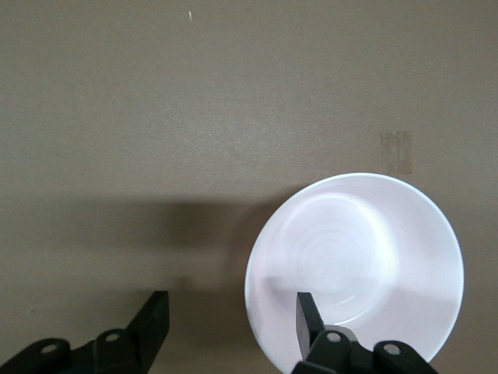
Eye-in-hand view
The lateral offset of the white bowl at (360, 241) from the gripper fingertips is 8 cm to the right.
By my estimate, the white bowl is 20 cm from the camera.
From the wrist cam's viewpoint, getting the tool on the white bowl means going up.
